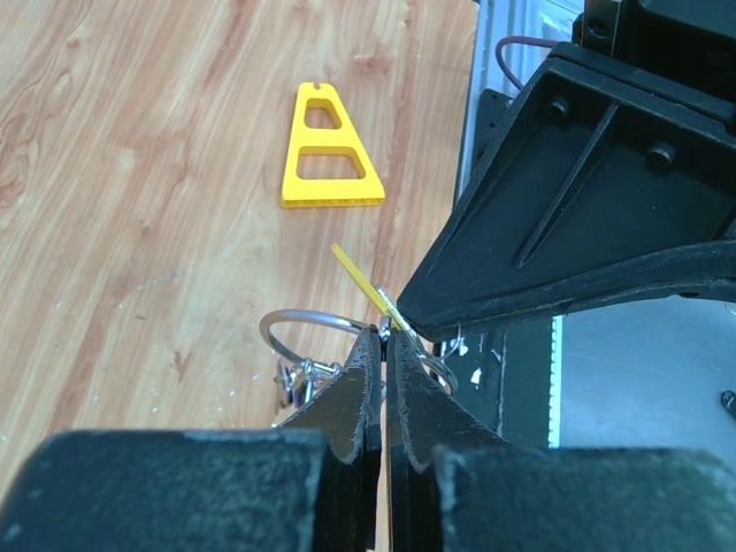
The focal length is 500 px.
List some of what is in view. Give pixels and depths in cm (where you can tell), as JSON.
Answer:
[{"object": "keyring", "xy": [311, 314]}, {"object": "yellow triangle", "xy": [328, 193], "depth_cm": 45.4}]

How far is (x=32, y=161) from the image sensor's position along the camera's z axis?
0.397 metres

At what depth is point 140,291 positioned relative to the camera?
1.282 ft

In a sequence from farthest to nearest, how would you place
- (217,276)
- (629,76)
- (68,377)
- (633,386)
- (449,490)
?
(633,386) > (217,276) > (68,377) > (629,76) > (449,490)

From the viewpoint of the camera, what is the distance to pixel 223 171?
17.41 inches

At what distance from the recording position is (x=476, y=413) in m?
0.441

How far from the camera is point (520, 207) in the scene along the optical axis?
0.137 metres

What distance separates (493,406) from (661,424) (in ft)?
0.652

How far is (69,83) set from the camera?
16.78 inches

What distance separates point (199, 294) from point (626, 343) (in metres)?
0.429

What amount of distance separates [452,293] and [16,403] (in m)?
0.342

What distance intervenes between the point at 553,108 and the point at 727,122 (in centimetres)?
4.1

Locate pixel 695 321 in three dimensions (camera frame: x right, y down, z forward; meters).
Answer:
(0.380, 0.053, 0.556)

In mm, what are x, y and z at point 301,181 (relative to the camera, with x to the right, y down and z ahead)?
(-59, -85, 449)

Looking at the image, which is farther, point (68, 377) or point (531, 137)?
point (68, 377)

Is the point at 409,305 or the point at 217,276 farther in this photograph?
the point at 217,276

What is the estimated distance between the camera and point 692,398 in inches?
20.46

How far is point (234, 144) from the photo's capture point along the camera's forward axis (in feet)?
1.488
